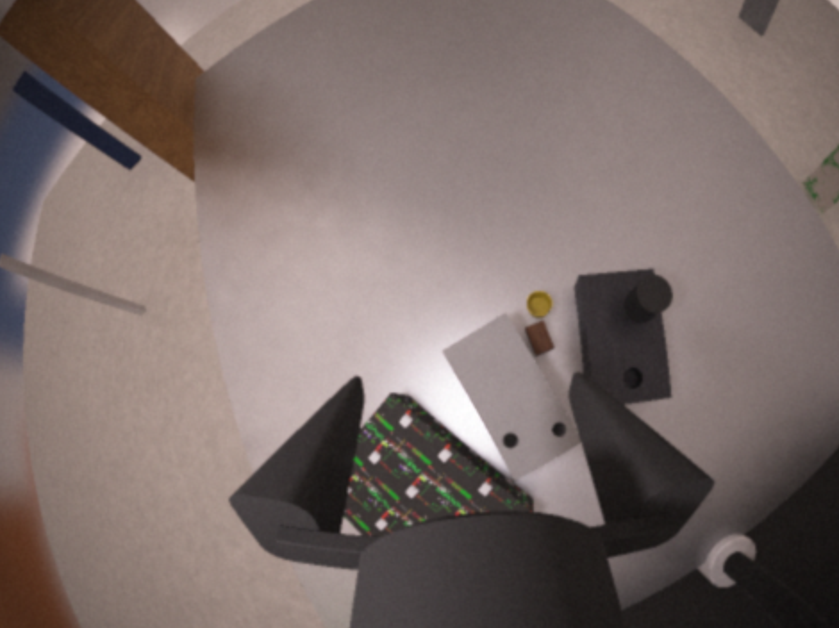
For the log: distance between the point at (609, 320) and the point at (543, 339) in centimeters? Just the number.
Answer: 9.8
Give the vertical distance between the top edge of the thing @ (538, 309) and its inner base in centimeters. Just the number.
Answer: 2.6
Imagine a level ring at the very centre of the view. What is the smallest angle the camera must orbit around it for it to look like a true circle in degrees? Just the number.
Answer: 20
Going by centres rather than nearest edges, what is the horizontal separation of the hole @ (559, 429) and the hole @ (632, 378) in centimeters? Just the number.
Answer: 11.9
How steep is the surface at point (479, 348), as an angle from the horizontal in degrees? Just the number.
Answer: 0
